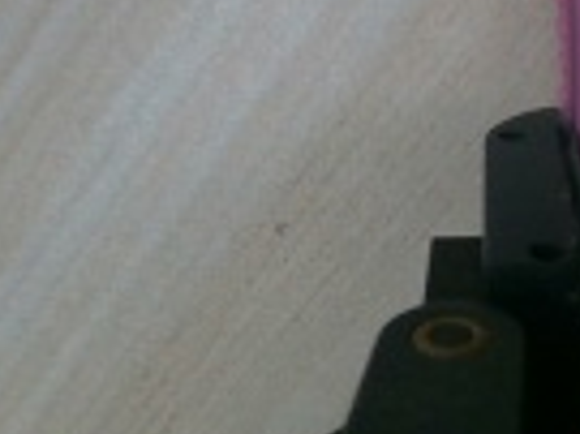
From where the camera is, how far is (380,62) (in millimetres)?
114

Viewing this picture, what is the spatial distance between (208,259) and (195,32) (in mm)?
30

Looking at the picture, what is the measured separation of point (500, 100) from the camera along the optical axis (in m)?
0.11

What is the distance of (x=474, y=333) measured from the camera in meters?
0.07

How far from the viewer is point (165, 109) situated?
12.5cm

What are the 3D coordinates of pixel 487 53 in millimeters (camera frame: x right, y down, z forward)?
(23, -20, 109)

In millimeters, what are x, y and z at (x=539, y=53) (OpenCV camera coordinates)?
(29, -19, 107)

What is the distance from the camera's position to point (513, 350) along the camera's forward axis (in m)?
0.07

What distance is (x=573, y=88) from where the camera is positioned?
88 mm

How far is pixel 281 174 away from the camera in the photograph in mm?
122

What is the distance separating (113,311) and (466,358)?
7.6 cm

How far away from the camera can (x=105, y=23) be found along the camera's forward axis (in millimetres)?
125

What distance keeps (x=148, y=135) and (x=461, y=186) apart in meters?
0.04

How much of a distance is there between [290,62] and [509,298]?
0.176 ft

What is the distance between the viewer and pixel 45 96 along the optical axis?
0.427 ft

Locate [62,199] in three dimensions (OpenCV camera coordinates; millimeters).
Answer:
(-29, -3, 133)
